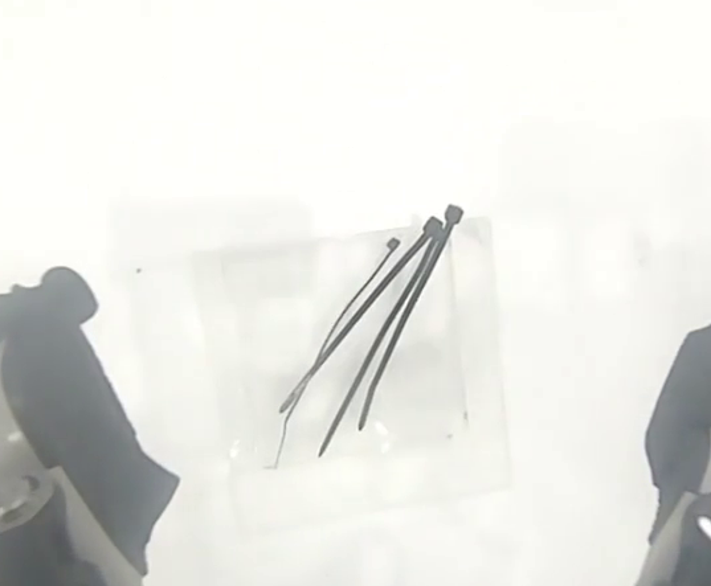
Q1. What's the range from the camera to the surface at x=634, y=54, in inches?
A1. About 8.8in.

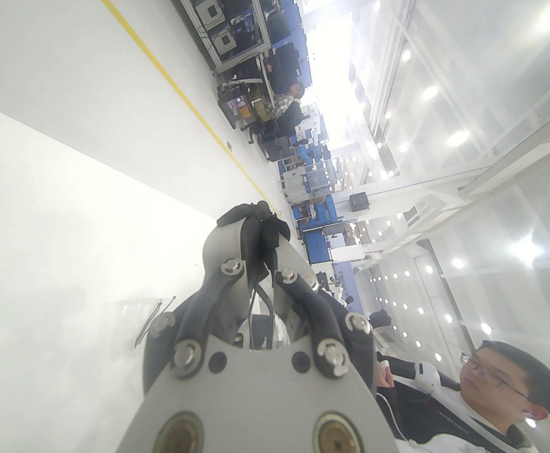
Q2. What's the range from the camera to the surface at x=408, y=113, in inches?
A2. About 289.2in.

